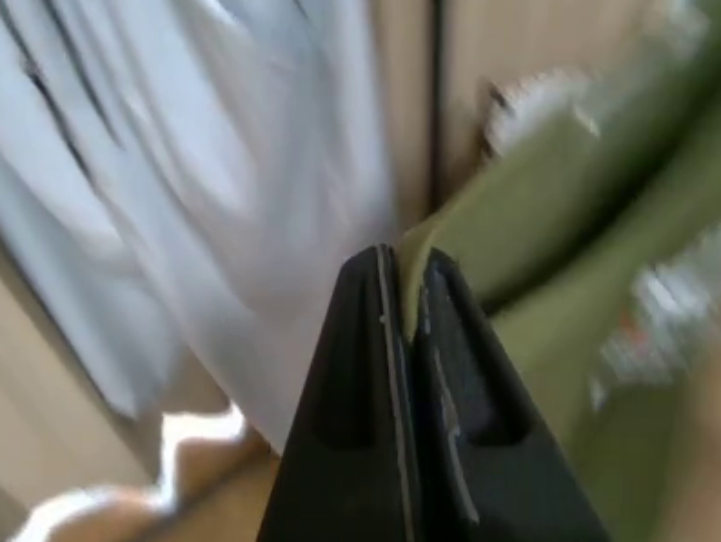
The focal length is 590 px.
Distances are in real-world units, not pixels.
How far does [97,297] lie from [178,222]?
283 millimetres

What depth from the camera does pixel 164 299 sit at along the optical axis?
0.54 metres

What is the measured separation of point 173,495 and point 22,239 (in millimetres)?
573

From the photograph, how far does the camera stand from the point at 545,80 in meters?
1.07

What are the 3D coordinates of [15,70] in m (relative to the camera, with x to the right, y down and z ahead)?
(-0.238, -0.139, 0.409)

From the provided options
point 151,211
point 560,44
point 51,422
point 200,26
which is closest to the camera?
point 200,26

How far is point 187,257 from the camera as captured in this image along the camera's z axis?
509 mm

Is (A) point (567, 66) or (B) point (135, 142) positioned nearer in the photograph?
(B) point (135, 142)

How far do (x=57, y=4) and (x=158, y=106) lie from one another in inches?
3.29

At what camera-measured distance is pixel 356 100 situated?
0.34 meters

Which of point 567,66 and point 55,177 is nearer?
point 55,177

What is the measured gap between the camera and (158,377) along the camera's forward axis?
823 millimetres

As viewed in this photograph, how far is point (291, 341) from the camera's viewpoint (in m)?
0.58

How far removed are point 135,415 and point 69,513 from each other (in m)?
0.24

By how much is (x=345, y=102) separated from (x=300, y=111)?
0.03m

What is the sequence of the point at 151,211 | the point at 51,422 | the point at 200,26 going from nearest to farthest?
the point at 200,26 < the point at 151,211 < the point at 51,422

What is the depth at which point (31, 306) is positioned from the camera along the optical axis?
636 millimetres

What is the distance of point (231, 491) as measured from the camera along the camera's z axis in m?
0.98

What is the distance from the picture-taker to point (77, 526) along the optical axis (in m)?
0.95

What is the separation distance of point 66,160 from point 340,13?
0.27 meters

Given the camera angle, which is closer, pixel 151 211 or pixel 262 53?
pixel 262 53

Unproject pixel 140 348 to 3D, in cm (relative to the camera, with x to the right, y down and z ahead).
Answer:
(-28.9, 10.2, 77.3)

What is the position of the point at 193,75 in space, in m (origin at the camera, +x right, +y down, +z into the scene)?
(-0.092, -0.108, 0.331)
